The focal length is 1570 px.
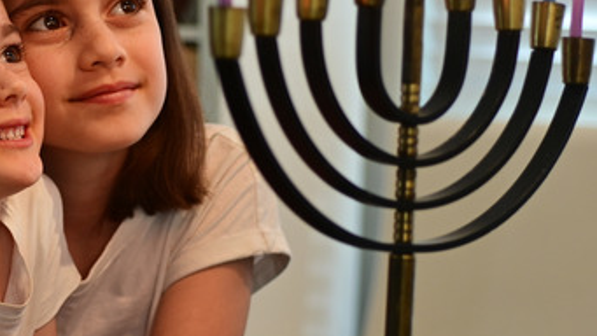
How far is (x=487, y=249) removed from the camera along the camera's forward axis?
2.29 m

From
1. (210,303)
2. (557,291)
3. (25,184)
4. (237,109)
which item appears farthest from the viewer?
(557,291)

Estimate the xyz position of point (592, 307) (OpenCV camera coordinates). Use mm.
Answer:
(407, 193, 2239)

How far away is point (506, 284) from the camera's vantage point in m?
2.29

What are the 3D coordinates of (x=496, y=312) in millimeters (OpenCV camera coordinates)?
(282, 207, 2296)

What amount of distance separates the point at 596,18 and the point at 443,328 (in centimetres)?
59

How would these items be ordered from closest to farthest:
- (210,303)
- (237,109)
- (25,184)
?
(237,109)
(25,184)
(210,303)

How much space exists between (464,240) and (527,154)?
1407mm

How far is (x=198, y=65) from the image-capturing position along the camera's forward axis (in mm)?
2291

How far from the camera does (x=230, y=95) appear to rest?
2.61 ft

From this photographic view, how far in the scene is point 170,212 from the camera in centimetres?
127

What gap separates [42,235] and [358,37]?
37 cm

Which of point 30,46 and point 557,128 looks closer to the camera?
point 557,128

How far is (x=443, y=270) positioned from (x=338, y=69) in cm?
38

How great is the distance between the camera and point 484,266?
230 centimetres

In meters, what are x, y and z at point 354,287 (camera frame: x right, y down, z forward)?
(0.09, 0.20, 2.65)

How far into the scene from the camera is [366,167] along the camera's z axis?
2654 mm

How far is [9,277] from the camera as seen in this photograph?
1.06 meters

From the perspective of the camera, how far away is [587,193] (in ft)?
7.37

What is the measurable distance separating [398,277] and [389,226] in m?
1.70

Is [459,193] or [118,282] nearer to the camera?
[459,193]

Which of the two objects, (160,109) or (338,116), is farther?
(160,109)

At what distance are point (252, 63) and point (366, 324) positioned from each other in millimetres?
470
